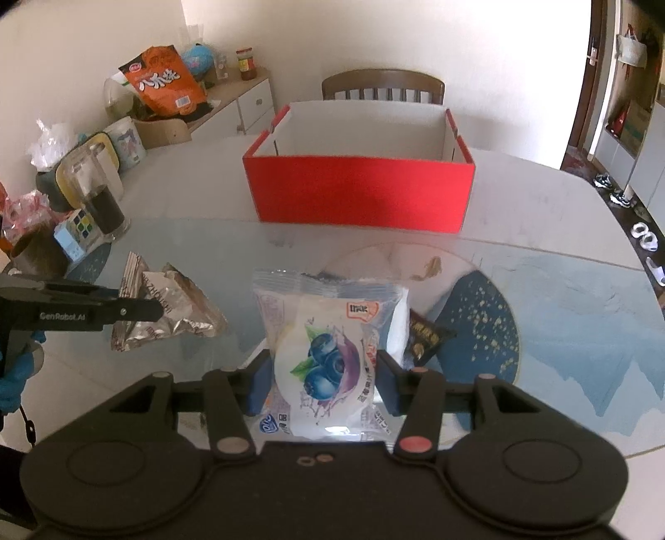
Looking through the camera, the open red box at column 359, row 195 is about 14.5 inches away.
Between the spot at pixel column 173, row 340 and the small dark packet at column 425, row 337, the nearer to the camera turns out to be the small dark packet at column 425, row 337.
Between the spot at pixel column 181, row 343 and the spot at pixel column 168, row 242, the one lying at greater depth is the spot at pixel column 168, row 242.
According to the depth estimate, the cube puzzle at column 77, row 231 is 17.7 inches from the camera.
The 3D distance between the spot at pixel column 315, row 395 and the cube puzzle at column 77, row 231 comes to 23.5 inches.
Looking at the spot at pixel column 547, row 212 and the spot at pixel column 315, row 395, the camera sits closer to the spot at pixel column 315, row 395.
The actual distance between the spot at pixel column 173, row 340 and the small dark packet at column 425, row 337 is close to 10.7 inches.
